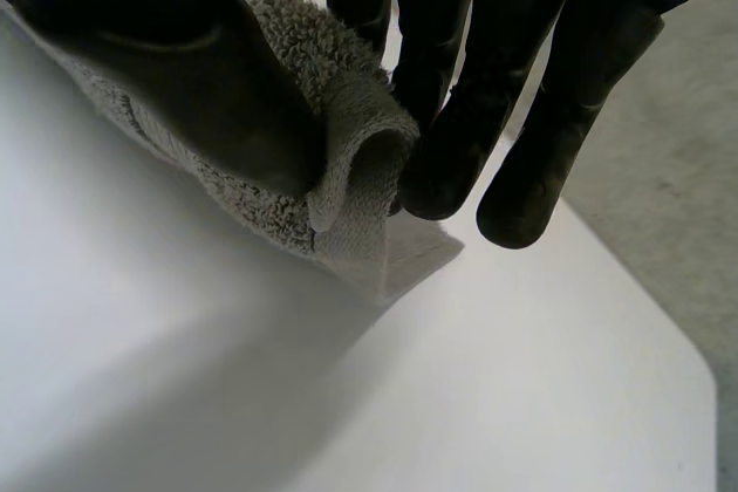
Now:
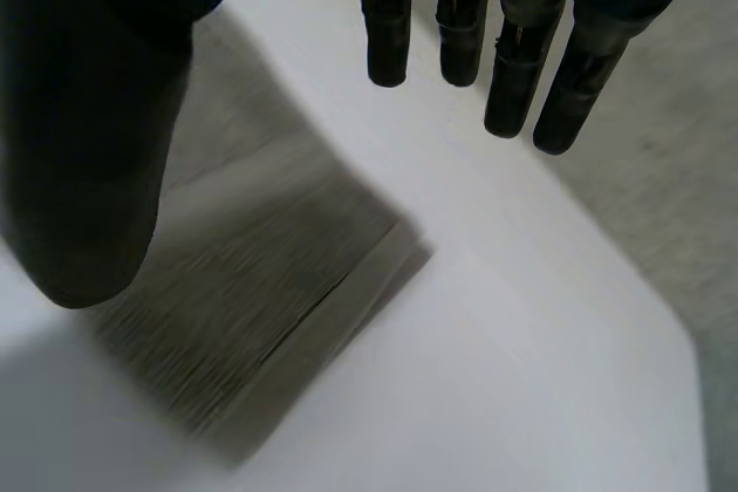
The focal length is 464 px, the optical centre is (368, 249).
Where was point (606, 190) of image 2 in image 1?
[624, 227]
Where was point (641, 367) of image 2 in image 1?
[652, 390]
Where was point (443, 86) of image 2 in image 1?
hidden
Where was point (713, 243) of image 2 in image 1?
[730, 278]
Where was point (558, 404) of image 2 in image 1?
[562, 410]
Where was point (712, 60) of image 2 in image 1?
[717, 110]
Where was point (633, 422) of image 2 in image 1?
[639, 437]
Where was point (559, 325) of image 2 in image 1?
[569, 344]
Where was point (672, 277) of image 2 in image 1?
[692, 310]
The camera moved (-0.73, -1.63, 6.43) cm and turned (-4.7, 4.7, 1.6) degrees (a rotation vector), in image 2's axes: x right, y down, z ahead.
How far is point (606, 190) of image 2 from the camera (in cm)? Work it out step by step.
Same point in image 1: (624, 227)
Lens distortion: small
With the camera's turn undone = (624, 227) rotated by (4.7, -4.7, -1.6) degrees = (577, 184)
Parallax in x = 577 - 606 = -29 px
Pixels from centre = 577 - 368 = 209 px
Depth = (focal length · move right - pixels from centre · move ahead) / parallax = (464 · (-0.73) - 209 · 6.43) / (-29) = (-338.72 - 1343.87) / (-29) = -1682.59 / (-29) = 58.0 cm
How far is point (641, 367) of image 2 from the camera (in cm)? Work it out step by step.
Same point in image 1: (652, 390)
Lens distortion: small
With the camera's turn undone = (652, 390) rotated by (4.7, -4.7, -1.6) degrees = (600, 337)
Parallax in x = 600 - 641 = -41 px
Pixels from centre = 600 - 368 = 232 px
Depth = (focal length · move right - pixels from centre · move ahead) / parallax = (464 · (-0.73) - 232 · 6.43) / (-41) = (-338.72 - 1491.76) / (-41) = -1830.48 / (-41) = 44.6 cm
